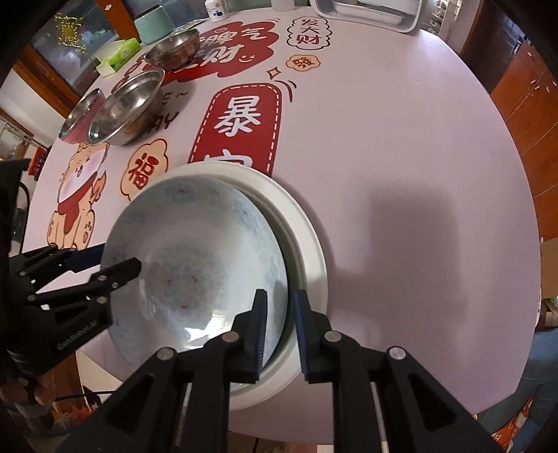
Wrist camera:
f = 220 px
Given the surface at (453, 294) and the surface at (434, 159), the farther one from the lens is the surface at (434, 159).
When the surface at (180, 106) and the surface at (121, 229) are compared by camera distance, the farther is the surface at (180, 106).
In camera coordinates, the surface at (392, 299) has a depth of one hundred fifty-six millimetres.
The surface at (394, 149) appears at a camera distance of one hundred eighty-six millimetres.
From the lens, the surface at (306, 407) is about one hundred forty-two millimetres away.
